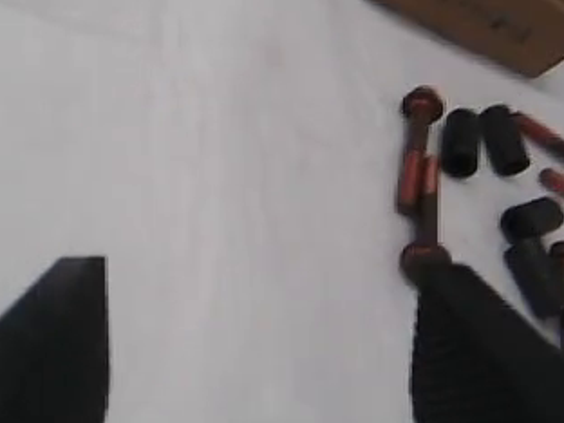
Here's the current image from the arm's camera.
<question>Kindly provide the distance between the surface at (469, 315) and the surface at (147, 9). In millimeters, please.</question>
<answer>I'd say 274mm.</answer>
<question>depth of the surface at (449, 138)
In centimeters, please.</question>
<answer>I'd say 43.1cm.</answer>
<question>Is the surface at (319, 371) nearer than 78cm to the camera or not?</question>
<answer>Yes</answer>
